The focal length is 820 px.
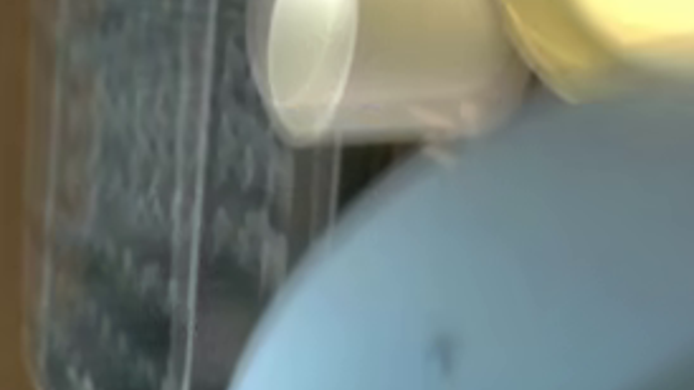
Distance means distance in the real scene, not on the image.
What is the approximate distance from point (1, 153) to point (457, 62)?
0.782 meters

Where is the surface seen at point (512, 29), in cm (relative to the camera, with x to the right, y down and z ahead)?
(5.6, -5.7, 30.2)

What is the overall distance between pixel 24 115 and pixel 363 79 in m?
0.778

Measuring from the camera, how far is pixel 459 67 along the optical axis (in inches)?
12.04

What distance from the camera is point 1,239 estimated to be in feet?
3.098

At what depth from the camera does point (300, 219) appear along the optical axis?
0.388m

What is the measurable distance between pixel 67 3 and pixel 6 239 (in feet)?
1.105

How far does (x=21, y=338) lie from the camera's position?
0.960 metres

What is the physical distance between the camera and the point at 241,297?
378 mm

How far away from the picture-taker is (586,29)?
0.285 meters

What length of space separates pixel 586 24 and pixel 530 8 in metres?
0.021

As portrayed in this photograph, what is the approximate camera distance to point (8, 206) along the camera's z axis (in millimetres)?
948

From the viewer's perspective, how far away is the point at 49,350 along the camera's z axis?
75.0cm

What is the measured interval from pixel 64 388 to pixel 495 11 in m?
0.540

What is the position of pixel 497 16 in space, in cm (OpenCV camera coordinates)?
(5.2, -6.3, 30.9)

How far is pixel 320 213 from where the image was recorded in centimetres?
39.2

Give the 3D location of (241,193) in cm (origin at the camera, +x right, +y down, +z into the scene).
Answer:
(-4.9, 0.0, 37.5)
